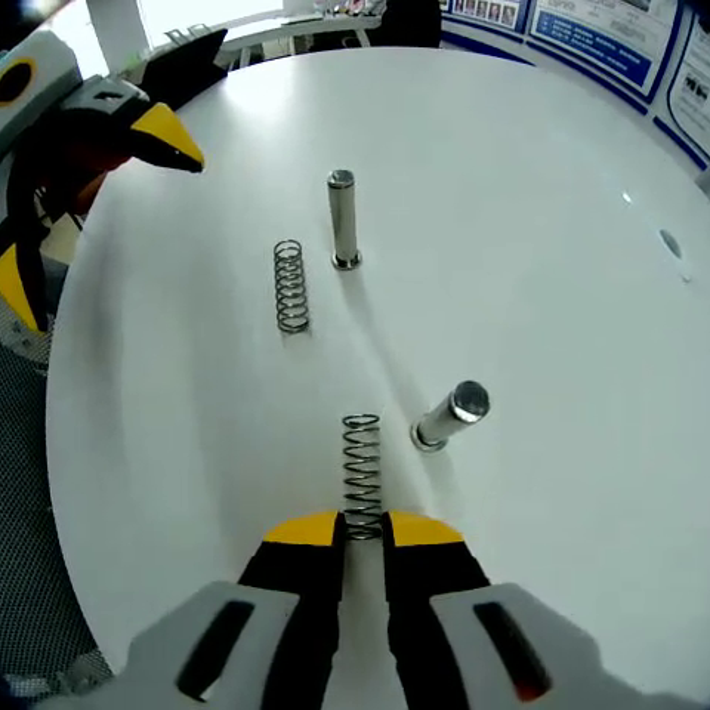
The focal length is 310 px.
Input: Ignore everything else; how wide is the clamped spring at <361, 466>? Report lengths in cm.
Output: 1.6
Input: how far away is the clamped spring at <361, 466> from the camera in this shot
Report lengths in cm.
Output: 12.7
